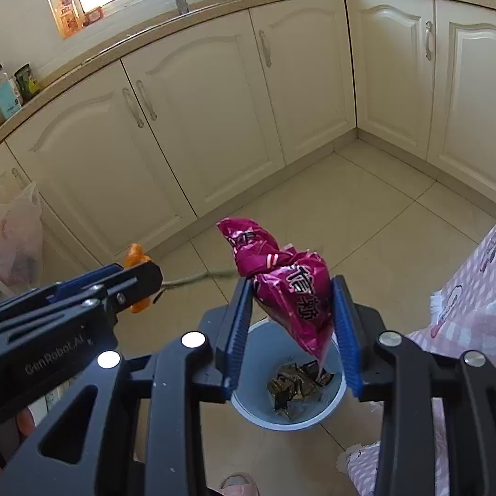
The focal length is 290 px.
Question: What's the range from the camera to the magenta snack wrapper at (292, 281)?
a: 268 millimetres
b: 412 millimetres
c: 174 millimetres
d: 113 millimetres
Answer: d: 113 millimetres

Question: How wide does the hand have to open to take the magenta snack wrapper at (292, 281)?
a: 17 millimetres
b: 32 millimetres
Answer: b: 32 millimetres

